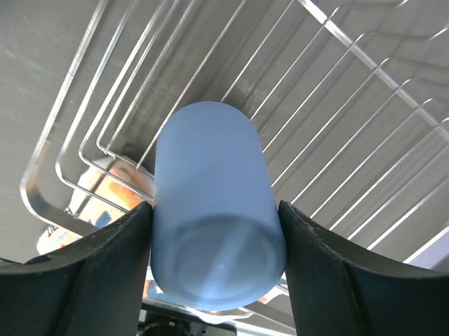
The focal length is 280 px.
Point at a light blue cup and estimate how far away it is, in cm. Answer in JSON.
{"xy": [219, 257], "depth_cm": 11.6}
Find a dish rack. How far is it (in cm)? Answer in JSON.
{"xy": [340, 84], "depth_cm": 25.5}
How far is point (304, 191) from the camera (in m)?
0.30
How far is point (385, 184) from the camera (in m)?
0.30
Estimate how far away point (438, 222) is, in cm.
33.5
